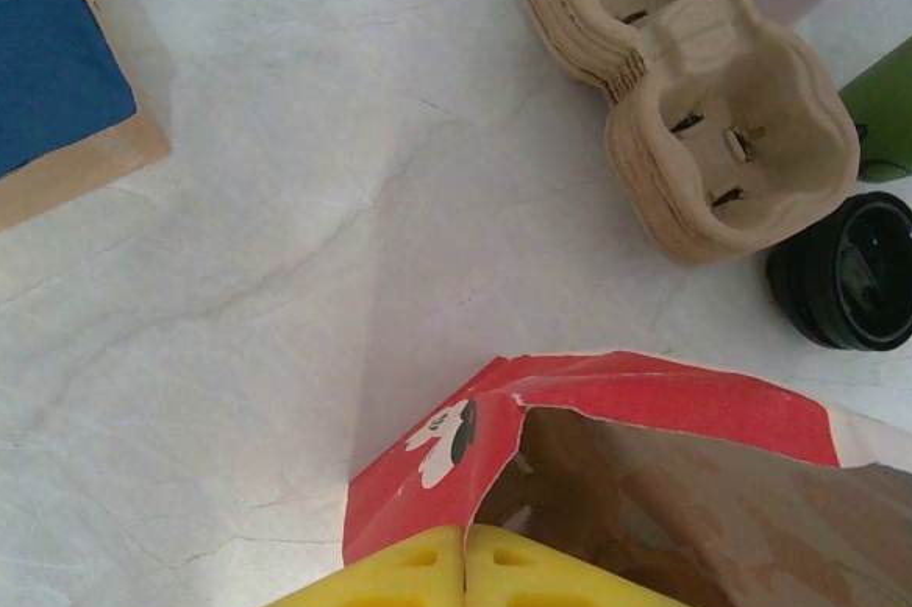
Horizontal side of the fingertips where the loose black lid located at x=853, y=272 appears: right
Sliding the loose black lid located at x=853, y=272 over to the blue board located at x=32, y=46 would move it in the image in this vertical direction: up.
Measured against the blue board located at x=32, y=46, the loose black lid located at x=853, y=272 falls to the right in the image.
